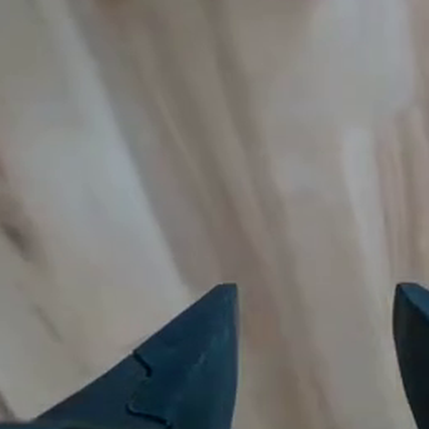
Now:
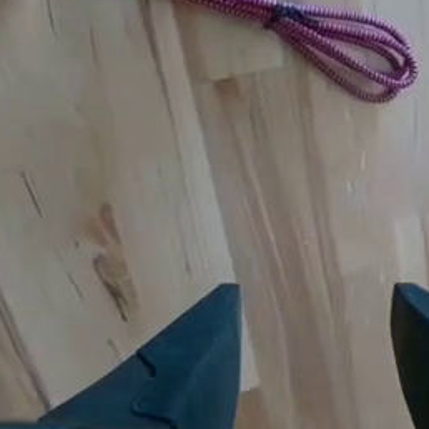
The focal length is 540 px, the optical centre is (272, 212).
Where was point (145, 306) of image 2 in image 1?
[51, 244]
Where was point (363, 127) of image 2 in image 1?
[292, 26]
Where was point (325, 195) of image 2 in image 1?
[250, 111]
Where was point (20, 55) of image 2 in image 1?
out of view
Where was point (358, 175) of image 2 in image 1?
[290, 85]
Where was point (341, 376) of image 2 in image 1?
[287, 302]
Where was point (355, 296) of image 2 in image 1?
[296, 220]
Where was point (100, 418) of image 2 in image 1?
on the gripper
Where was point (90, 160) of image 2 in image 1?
out of view
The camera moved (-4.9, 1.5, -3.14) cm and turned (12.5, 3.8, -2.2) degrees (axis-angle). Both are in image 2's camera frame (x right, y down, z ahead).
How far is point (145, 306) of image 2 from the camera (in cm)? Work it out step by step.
Match in image 1: (51, 244)
Lens distortion: small
Without the rotation = (51, 244) rotated by (-12.5, -3.8, 2.2) degrees = (-5, 359)
Disparity in x = -5 - 145 = -150 px
Pixels from centre = -5 - 272 = -277 px
Depth = (focal length · move right - pixels from centre · move ahead) / disparity = (540 · (-4.9) - (-277) · (-3.14)) / (-150) = (-2646 - 869.78) / (-150) = -3515.78 / (-150) = 23.4 cm
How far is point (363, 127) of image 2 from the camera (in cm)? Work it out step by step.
Match in image 1: (292, 26)
Lens distortion: small
Without the rotation = (292, 26) rotated by (-12.5, -3.8, 2.2) degrees = (261, 151)
Disparity in x = 261 - 363 = -102 px
Pixels from centre = 261 - 272 = -11 px
Depth = (focal length · move right - pixels from centre · move ahead) / disparity = (540 · (-4.9) - (-11) · (-3.14)) / (-102) = (-2646 - 34.54) / (-102) = -2680.54 / (-102) = 26.3 cm
